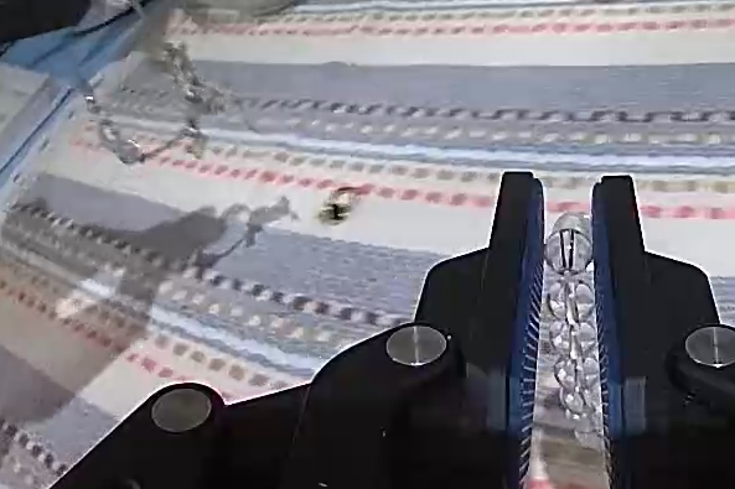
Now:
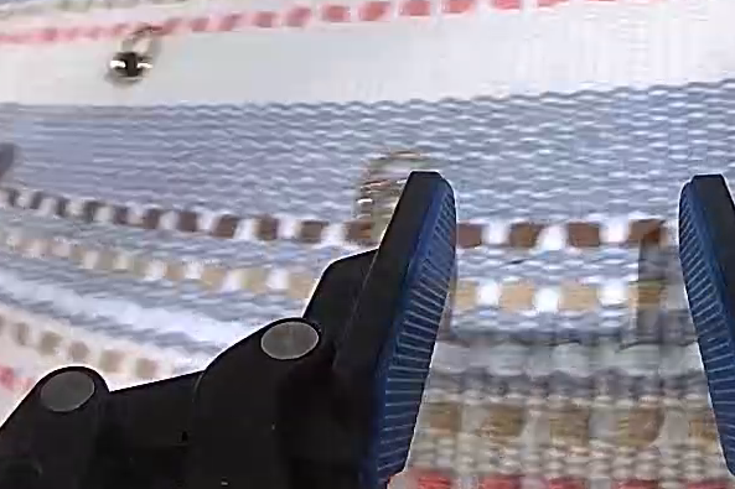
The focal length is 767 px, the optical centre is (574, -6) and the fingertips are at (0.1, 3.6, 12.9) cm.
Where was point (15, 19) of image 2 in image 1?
[236, 157]
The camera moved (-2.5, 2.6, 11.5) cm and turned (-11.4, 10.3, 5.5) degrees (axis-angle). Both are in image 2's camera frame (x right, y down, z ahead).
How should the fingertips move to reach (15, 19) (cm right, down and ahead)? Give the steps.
Match in image 1: (236, 157)
Lens distortion: too large to triangulate
Estimated depth ~ 24.9 cm
Right of the camera ~ -22.6 cm
Down from the camera ~ 1.0 cm
From the fingertips = (right, down, depth) - fingertips = (-22.6, 1.0, 24.9) - (0.1, 3.6, 12.9) = (-22.7, -2.6, 12.0) cm
Is that point where the fingertips would close? no
